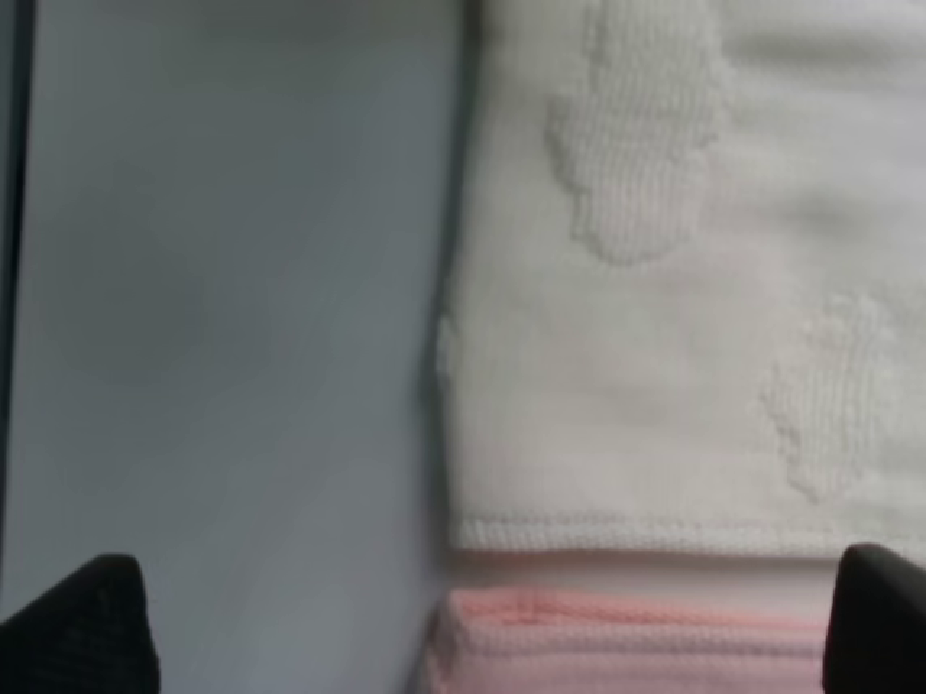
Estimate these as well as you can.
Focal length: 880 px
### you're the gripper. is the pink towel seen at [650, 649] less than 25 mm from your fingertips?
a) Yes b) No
b) No

